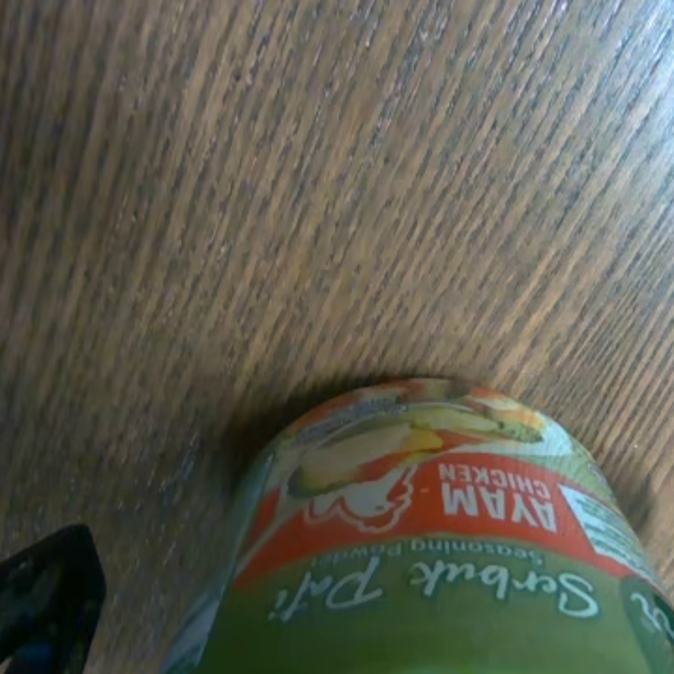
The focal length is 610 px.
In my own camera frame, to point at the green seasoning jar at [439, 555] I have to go up.
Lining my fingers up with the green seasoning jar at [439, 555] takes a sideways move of 2 millimetres right.
